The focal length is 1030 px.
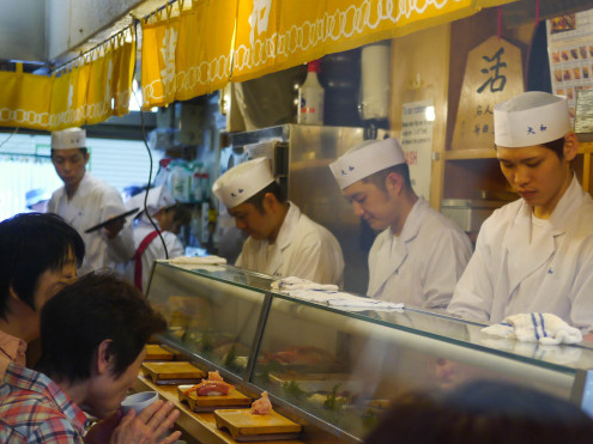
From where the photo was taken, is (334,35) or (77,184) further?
(77,184)

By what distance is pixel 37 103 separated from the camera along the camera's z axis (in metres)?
8.69

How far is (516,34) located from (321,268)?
4.92ft

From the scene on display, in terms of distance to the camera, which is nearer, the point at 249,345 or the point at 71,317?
the point at 71,317

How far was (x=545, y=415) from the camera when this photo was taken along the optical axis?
32.8 inches

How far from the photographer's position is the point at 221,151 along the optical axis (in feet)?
24.2

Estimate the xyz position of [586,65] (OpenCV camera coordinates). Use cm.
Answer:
(113, -61, 398)

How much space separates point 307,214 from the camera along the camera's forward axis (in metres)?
5.77

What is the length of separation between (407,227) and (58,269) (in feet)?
6.45

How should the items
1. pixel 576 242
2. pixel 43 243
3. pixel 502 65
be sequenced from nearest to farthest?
pixel 43 243 → pixel 576 242 → pixel 502 65

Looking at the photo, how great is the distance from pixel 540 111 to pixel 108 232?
4.49 m

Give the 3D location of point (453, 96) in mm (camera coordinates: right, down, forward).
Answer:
(751, -602, 4945)

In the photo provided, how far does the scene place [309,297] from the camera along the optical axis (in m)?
3.13

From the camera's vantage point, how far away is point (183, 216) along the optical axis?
8358 millimetres

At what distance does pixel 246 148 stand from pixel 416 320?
3.86 m

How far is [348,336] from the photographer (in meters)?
2.76

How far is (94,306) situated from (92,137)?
9186 millimetres

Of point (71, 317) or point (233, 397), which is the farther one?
point (233, 397)

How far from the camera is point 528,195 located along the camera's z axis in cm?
380

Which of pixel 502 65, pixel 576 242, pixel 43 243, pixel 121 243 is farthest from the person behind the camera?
pixel 121 243

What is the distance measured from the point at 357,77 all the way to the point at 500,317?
2.21 m

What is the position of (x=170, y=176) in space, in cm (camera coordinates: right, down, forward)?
(-100, -36, 852)

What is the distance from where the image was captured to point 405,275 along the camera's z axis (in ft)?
15.3
